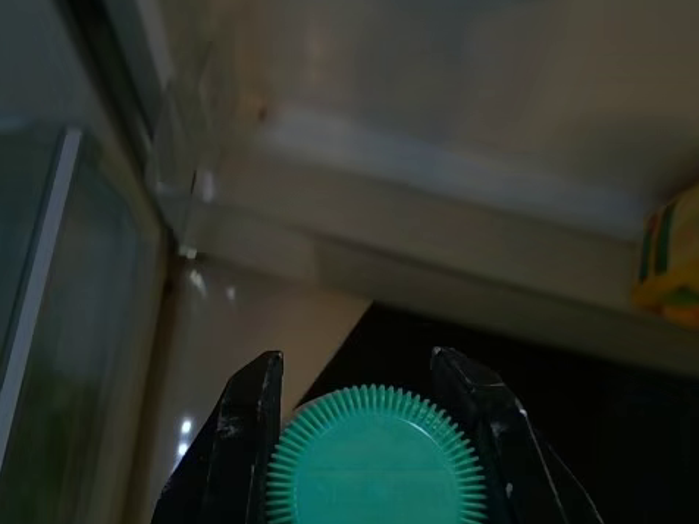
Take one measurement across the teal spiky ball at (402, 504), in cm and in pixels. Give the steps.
Physical size: about 2.8 cm
Opposite edges: (267, 504), (485, 504)
Apparent size = 485 - 267 = 218 px
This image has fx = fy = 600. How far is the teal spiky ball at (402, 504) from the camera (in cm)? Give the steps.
Depth = focal length * physical size / apparent size = 600 * 2.8 / 218 = 7.7 cm
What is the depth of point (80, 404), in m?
0.537
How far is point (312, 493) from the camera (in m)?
0.078
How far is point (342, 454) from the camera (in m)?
0.080
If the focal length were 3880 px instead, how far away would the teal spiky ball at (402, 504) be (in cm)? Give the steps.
Depth = focal length * physical size / apparent size = 3880 * 2.8 / 218 = 49.8 cm
